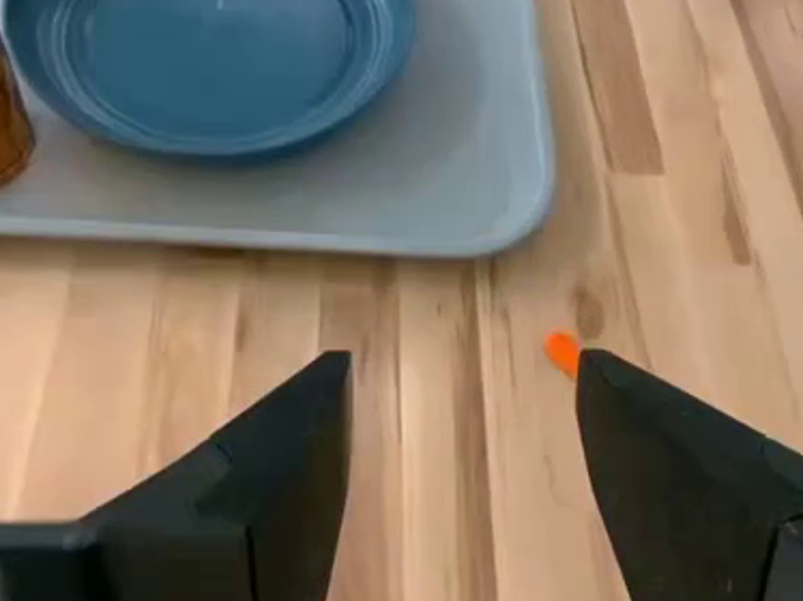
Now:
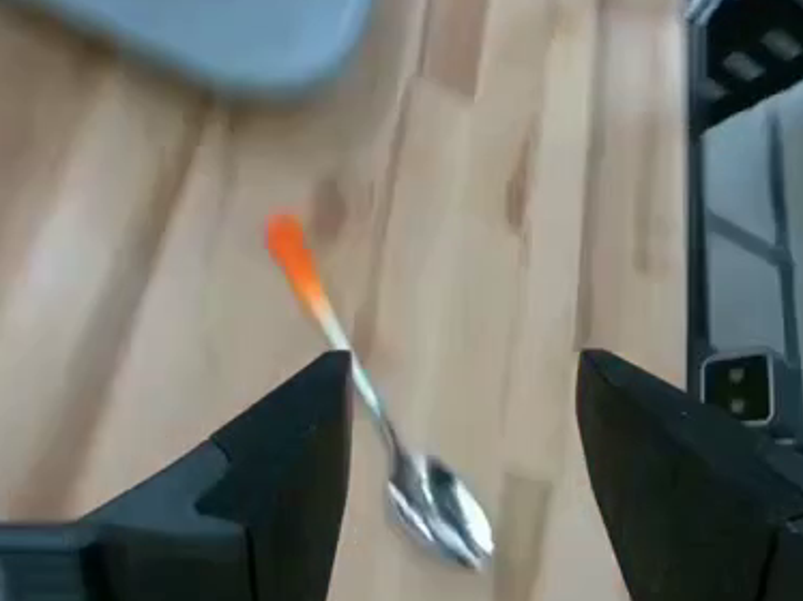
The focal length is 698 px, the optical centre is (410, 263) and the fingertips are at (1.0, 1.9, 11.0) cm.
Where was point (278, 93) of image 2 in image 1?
[515, 240]
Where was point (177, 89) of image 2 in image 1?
[447, 269]
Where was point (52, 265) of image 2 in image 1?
[418, 432]
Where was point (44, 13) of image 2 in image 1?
[340, 256]
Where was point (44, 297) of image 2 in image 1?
[422, 458]
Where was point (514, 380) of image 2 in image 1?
[799, 396]
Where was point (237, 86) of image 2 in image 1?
[485, 250]
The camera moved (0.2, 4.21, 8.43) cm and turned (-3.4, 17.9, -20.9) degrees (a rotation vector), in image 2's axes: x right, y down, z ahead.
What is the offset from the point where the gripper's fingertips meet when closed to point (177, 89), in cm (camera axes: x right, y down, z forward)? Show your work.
Same point in image 1: (447, 269)
Lens distortion: small
Without the rotation = (447, 269) rotated by (3.4, -17.9, 20.9) degrees = (233, 200)
Shift in y = 200 - 89 = 111 px
Pixels from centre = 200 - 263 = -63 px
Depth = (focal length × move down - pixels from centre × move ahead) / shift = (698 × 4.21 - (-63) × 8.43) / 111 = (2938.58 - (-531.09)) / 111 = 3469.67 / 111 = 31.3 cm
Right of the camera = (x - centre x) × depth / focal length = (177 - 410) × 31.3 / 698 = -10.4 cm
Down from the camera = (y - centre y) × depth / focal length = (89 - 263) × 31.3 / 698 = -7.8 cm
From the fingertips = (right, down, depth) - fingertips = (-10.4, -7.8, 31.3) - (1.0, 1.9, 11.0) = (-11.4, -9.7, 20.3) cm
Would the fingertips close on that exact spot? no
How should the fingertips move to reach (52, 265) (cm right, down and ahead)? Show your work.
Same point in image 1: (418, 432)
Lens distortion: small
Without the rotation = (418, 432) rotated by (3.4, -17.9, 20.9) degrees = (142, 349)
Shift in x = 142 - 52 = 90 px
Pixels from centre = 142 - 410 = -268 px
Depth = (focal length × move right - pixels from centre × move ahead) / shift = (698 × 0.2 - (-268) × 8.43) / 90 = (139.6 - (-2259.24)) / 90 = 2398.84 / 90 = 26.7 cm
Right of the camera = (x - centre x) × depth / focal length = (52 - 410) × 26.7 / 698 = -13.7 cm
Down from the camera = (y - centre y) × depth / focal length = (265 - 263) × 26.7 / 698 = 0.1 cm
From the fingertips = (right, down, depth) - fingertips = (-13.7, 0.1, 26.7) - (1.0, 1.9, 11.0) = (-14.7, -1.8, 15.7) cm
Would the fingertips close on that exact spot? no
